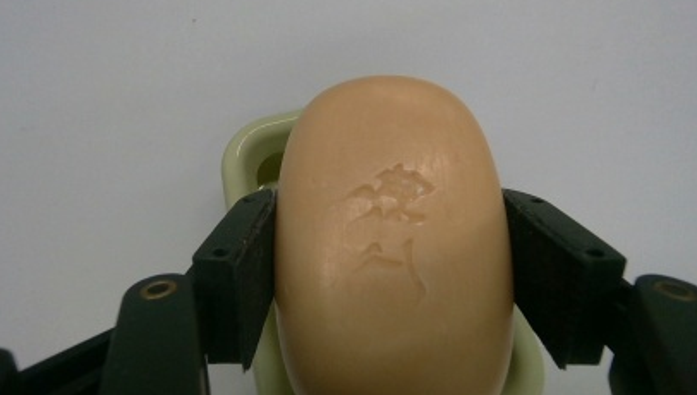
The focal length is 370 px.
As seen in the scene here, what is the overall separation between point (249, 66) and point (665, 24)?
0.729 ft

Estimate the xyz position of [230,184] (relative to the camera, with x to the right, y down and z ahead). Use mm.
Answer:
(-42, -5, 132)

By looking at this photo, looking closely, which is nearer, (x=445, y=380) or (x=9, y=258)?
(x=445, y=380)

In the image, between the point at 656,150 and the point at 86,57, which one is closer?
the point at 656,150

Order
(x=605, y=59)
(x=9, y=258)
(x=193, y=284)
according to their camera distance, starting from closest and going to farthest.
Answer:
(x=193, y=284) → (x=9, y=258) → (x=605, y=59)

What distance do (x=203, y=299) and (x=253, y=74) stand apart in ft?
0.49

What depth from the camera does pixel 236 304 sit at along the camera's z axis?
66 millimetres

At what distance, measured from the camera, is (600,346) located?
0.07m

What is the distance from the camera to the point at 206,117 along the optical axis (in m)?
0.18

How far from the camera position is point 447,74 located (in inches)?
7.37

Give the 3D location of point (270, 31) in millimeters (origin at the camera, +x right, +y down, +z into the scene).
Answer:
(-42, -89, 199)

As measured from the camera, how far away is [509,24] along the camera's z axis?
19.9 centimetres

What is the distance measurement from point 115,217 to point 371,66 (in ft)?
0.46

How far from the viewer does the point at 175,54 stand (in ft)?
0.64

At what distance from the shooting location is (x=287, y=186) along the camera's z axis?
0.08 m

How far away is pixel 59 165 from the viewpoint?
0.17 m

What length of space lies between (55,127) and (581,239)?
219 mm
